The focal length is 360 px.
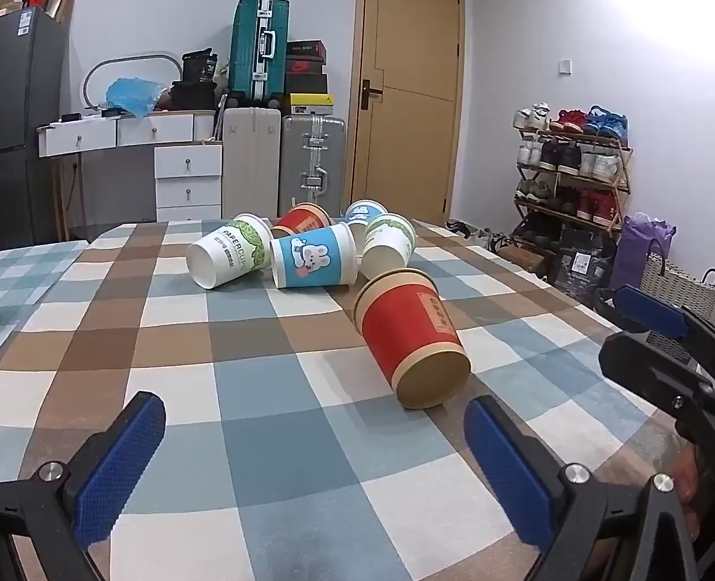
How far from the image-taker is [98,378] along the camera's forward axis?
0.210 m

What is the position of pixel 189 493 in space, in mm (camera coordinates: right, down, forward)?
(-83, 105, 149)

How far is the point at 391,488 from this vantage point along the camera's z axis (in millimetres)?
174

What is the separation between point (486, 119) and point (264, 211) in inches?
73.04

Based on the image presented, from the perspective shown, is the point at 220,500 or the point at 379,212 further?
the point at 379,212

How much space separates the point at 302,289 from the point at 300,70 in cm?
179.4

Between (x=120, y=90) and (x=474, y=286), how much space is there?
1788 millimetres

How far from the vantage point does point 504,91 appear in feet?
7.238

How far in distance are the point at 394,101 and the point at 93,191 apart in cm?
209.3

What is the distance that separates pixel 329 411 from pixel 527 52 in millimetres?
2729

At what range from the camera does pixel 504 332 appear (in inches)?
13.97

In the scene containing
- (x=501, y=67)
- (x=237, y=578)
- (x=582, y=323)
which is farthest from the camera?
(x=501, y=67)

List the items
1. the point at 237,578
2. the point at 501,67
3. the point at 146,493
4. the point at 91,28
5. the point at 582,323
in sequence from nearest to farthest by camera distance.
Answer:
the point at 237,578, the point at 146,493, the point at 582,323, the point at 91,28, the point at 501,67

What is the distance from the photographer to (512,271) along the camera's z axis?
0.549 m

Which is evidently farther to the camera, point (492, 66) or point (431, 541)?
point (492, 66)

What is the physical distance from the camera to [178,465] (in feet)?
0.536

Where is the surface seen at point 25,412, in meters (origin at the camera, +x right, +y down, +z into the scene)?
(-0.223, 0.085, 0.156)

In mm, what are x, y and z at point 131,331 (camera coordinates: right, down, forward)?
(-200, 37, 275)

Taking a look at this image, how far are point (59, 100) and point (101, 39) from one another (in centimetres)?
44.2

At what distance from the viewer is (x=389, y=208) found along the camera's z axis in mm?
2650

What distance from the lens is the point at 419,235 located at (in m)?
0.692

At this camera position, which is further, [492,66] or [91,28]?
[492,66]

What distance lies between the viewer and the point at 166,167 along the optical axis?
149.0 cm
